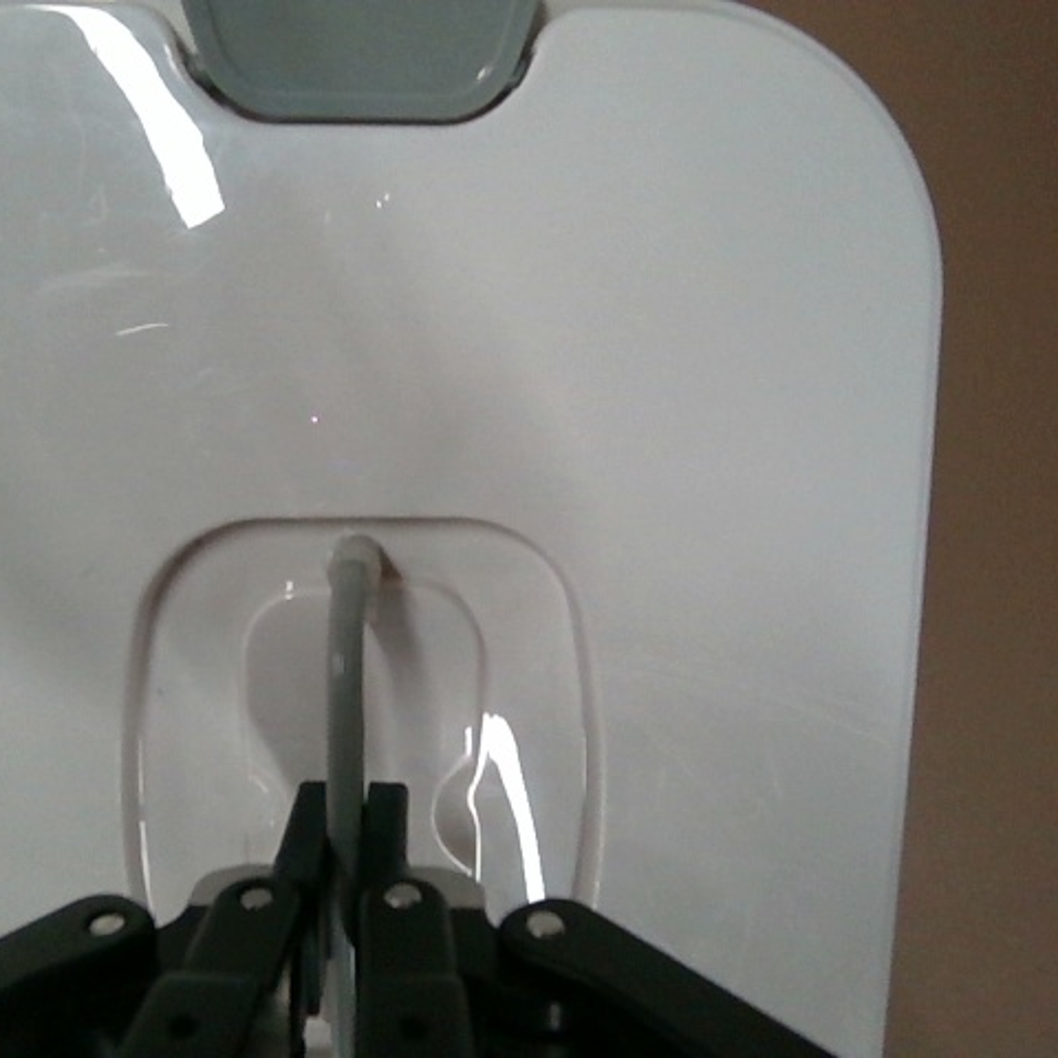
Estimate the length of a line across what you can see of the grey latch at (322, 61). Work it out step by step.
Real span ≈ 5.6 cm
Edges: (201, 61), (519, 61)
Apparent span = 519 − 201 = 318 px
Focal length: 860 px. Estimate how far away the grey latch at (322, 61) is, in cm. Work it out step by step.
Distance from the camera = focal length × real span ÷ apparent span = 860 × 5.6 ÷ 318 = 15.1 cm
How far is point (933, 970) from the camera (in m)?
0.411
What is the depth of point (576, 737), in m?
0.174
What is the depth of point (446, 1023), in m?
0.086
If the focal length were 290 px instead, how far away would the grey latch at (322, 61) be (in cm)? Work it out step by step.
Distance from the camera = focal length × real span ÷ apparent span = 290 × 5.6 ÷ 318 = 5.1 cm
